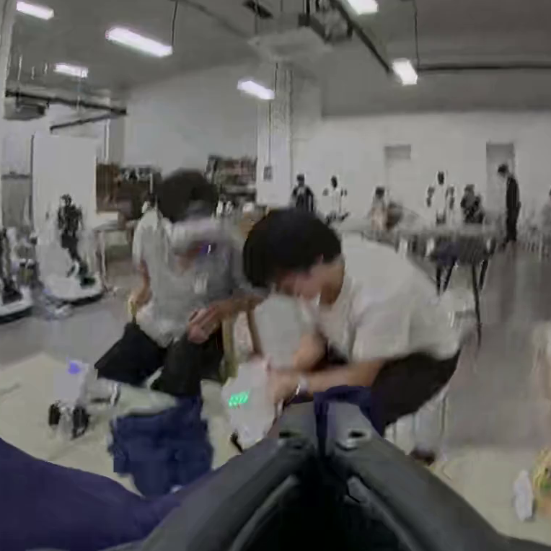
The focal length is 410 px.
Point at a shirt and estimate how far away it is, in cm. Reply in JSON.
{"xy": [384, 316], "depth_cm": 105.5}
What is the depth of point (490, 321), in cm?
344.6
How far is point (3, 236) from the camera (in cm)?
319.1
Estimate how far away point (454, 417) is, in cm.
192.6
